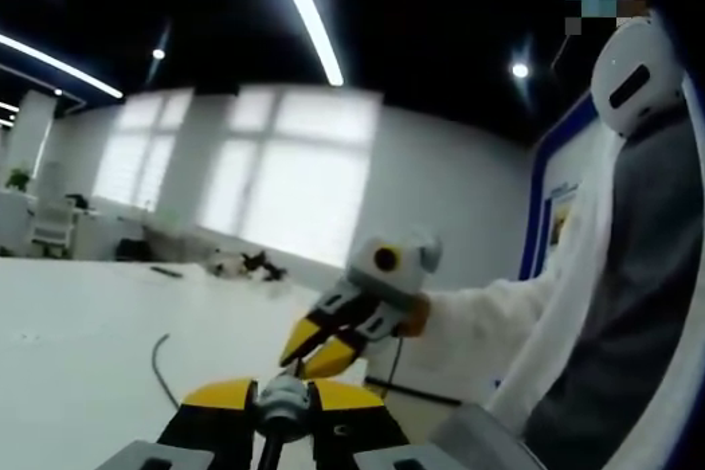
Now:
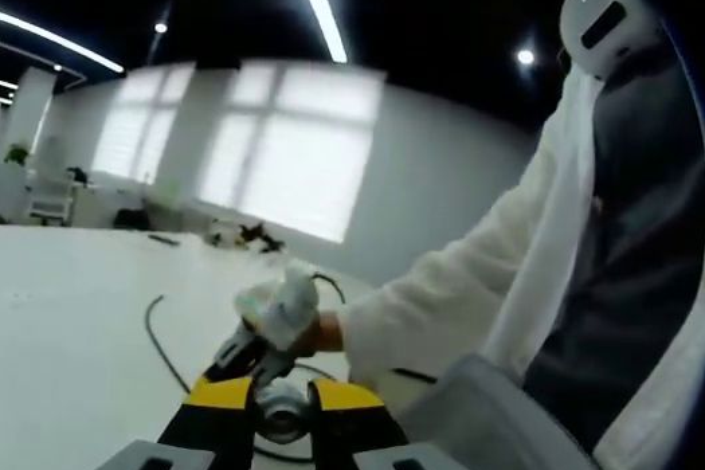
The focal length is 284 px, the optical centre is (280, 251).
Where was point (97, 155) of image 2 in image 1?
[98, 181]
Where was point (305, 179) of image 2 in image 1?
[306, 204]
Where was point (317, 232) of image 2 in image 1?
[319, 258]
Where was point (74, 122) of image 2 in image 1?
[74, 148]
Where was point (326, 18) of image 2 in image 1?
[322, 40]
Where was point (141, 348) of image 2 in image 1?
[150, 391]
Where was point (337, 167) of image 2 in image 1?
[337, 191]
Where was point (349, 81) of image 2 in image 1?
[347, 104]
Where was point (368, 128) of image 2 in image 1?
[366, 150]
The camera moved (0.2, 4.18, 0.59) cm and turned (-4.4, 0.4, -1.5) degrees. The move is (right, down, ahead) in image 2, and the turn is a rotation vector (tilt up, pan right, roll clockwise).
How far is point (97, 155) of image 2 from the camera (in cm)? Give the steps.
Match in image 1: (98, 181)
Lens distortion: too large to triangulate
Depth ≈ 326.0 cm
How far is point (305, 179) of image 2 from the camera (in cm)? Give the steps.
Match in image 1: (306, 204)
Lens distortion: small
Corrected for the turn = (306, 204) rotated by (4.4, -0.4, 1.5) degrees = (306, 182)
Parallax in y = 182 - 179 = 3 px, too small to triangulate
Depth ≈ 244.3 cm
